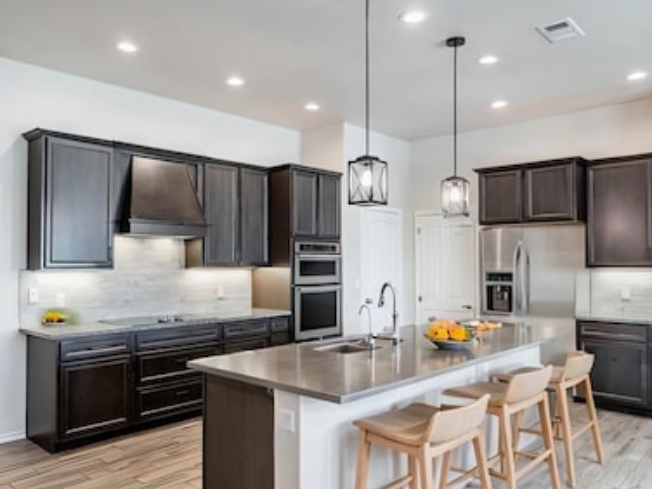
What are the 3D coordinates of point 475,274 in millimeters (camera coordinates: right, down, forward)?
(1783, 373, 6684)

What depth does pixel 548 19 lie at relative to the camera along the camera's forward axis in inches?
149

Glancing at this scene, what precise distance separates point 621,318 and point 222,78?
449 cm

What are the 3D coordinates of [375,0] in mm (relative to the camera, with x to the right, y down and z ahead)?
(294, -1489, 3433)

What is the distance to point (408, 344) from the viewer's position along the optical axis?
3.61 meters

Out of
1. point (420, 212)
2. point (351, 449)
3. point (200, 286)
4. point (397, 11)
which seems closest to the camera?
point (351, 449)

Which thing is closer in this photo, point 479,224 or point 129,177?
point 129,177

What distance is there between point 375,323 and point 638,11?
426 centimetres

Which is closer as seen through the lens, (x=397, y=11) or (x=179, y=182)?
(x=397, y=11)

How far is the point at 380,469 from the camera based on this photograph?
9.25 ft

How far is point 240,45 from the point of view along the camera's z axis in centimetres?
409

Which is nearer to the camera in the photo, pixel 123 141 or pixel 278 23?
pixel 278 23

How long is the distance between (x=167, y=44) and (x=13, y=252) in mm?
2039

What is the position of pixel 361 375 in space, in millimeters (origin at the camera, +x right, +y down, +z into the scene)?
(161, 615, 2553)

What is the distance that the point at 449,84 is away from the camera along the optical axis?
5.08 m

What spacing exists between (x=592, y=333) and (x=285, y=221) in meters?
3.21

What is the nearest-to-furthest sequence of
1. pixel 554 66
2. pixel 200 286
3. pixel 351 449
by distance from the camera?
pixel 351 449 → pixel 554 66 → pixel 200 286

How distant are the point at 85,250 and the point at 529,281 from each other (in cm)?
457

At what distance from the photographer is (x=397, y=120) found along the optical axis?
6.34 meters

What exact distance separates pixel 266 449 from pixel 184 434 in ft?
7.13

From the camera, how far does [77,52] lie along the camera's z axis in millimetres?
4128

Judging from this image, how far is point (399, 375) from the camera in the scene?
2.56m

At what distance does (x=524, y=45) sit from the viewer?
13.9 feet
